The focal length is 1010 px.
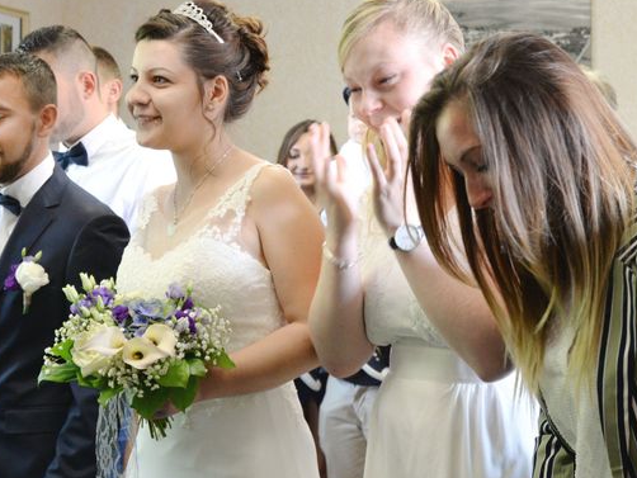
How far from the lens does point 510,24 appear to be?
5.47 metres

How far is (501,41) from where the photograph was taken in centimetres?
142

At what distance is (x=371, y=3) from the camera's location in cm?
206

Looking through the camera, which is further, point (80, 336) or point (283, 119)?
point (283, 119)

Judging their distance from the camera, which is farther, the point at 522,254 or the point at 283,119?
the point at 283,119

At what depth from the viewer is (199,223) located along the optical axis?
2313 mm

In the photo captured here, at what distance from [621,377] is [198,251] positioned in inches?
46.2

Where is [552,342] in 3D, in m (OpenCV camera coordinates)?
(0.35, 0.16, 1.50)

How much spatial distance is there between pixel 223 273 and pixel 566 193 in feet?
3.58

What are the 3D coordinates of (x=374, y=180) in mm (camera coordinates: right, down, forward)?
(101, -104, 1799)

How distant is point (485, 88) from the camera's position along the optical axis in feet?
4.45

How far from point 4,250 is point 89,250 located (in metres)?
0.21

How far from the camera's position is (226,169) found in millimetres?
2405

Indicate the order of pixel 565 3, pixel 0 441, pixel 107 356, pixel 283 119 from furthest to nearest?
pixel 283 119
pixel 565 3
pixel 0 441
pixel 107 356

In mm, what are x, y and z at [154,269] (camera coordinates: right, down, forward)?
(-375, 70, 2307)

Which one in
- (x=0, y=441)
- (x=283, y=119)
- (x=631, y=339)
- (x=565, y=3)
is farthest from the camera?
(x=283, y=119)

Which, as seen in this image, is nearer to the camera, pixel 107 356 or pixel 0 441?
pixel 107 356

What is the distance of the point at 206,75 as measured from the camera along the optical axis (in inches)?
94.2

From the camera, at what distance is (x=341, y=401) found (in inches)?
153

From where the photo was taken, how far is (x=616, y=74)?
521 centimetres

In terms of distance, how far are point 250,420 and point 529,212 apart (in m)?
1.14

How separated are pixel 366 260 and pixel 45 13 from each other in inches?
211

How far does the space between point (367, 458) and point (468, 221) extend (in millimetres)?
723
